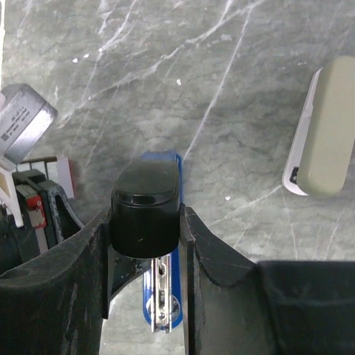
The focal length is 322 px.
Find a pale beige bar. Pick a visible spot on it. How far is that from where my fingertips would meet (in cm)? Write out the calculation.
Where the fingertips would meet: pixel (148, 216), depth ≈ 14.9 cm
Pale beige bar: pixel (326, 126), depth ≈ 22.3 cm
Ahead = object depth - fingertip depth = 22.3 - 14.9 = 7.4 cm
Right of the fingertips ≈ 12.1 cm
Down from the fingertips ≈ -5.4 cm
Distance = √(ahead² + right² + down²) = √(7.4² + 12.1² + (-5.4)²) = 15.2 cm
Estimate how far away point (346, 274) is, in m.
0.033
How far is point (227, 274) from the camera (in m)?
0.072
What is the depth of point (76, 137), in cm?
28.5
